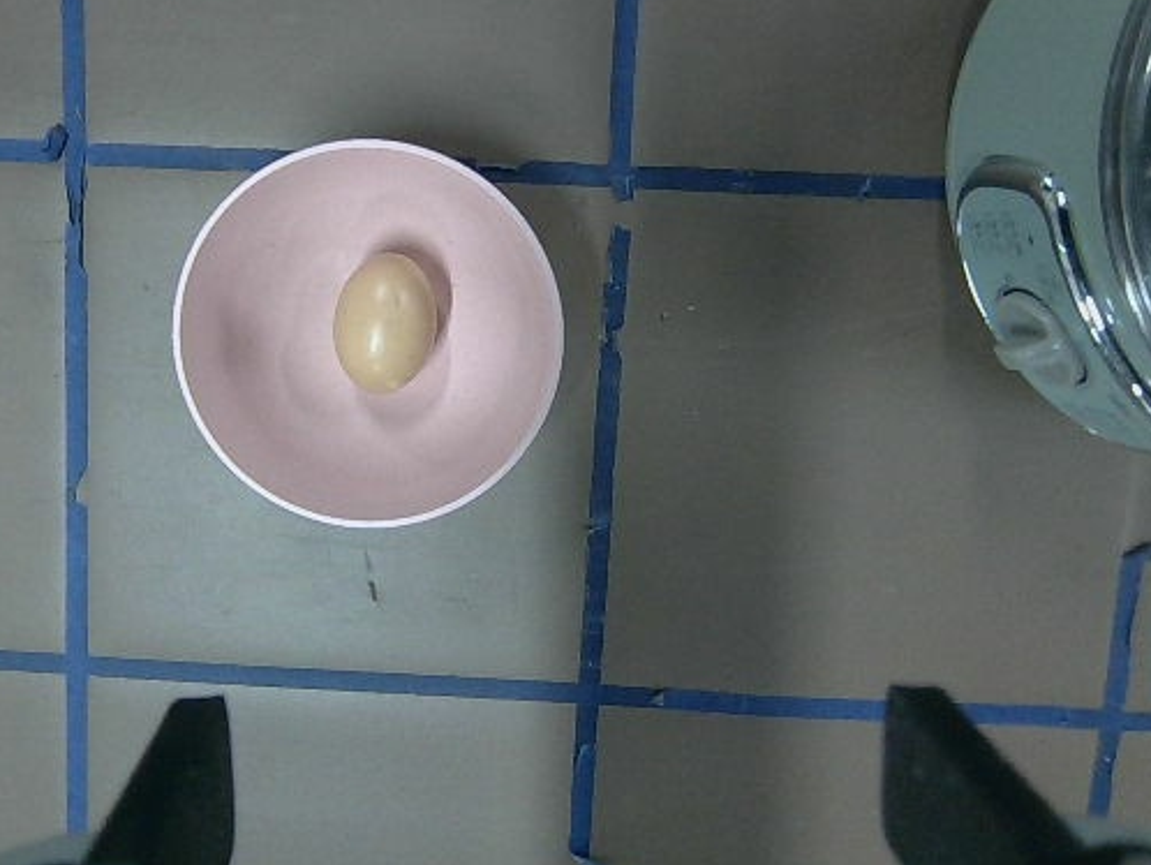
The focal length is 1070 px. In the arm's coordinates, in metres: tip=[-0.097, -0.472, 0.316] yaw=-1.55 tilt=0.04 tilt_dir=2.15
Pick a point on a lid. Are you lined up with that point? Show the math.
Lid: pixel (1149, 137)
Spot straight below the gripper: (523, 396)
Gap right in the picture ≈ 0.190 m
Gap up in the picture ≈ 0.094 m
Picture right, in the arm's axes = (cos(yaw), sin(yaw)) = (cos(-1.55), sin(-1.55)) = (0.021, -1.000)
Picture up, in the arm's axes = (-sin(yaw), cos(yaw)) = (1.000, 0.021)
Move = gap right * picture right + gap up * picture up = 0.190 * (0.021, -1.000) + 0.094 * (1.000, 0.021) = (0.098, -0.188) m
Target = tip + move = (-0.097, -0.472) + (0.098, -0.188) = (0.001, -0.660) m
Distance to move = sqrt(0.098^2 + (-0.188)^2) = 0.212 m
Lined up (within 0.02 m)? 0.212 >= 0.02, so no
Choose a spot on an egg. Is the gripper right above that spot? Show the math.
Egg: pixel (384, 322)
Spot straight below the gripper: (523, 396)
Gap right in the picture ≈ -0.055 m
Gap up in the picture ≈ 0.027 m
Picture right, in the arm's axes = (cos(yaw), sin(yaw)) = (cos(-1.55), sin(-1.55)) = (0.021, -1.000)
Picture up, in the arm's axes = (-sin(yaw), cos(yaw)) = (1.000, 0.021)
Move = gap right * picture right + gap up * picture up = -0.055 * (0.021, -1.000) + 0.027 * (1.000, 0.021) = (0.026, 0.056) m
Target = tip + move = (-0.097, -0.472) + (0.026, 0.056) = (-0.071, -0.416) m
Distance to move = sqrt(0.026^2 + 0.056^2) = 0.062 m
Lined up (within 0.02 m)? 0.062 >= 0.02, so no
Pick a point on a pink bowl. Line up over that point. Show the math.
Pink bowl: pixel (329, 449)
Spot straight below the gripper: (523, 396)
Gap right in the picture ≈ -0.082 m
Gap up in the picture ≈ -0.028 m
Picture right, in the arm's axes = (cos(yaw), sin(yaw)) = (cos(-1.55), sin(-1.55)) = (0.021, -1.000)
Picture up, in the arm's axes = (-sin(yaw), cos(yaw)) = (1.000, 0.021)
Move = gap right * picture right + gap up * picture up = -0.082 * (0.021, -1.000) + (-0.028) * (1.000, 0.021) = (-0.030, 0.081) m
Target = tip + move = (-0.097, -0.472) + (-0.030, 0.081) = (-0.127, -0.391) m
Distance to move = sqrt((-0.030)^2 + 0.081^2) = 0.086 m
Lined up already (within 0.02 m)? 0.086 >= 0.02, so no
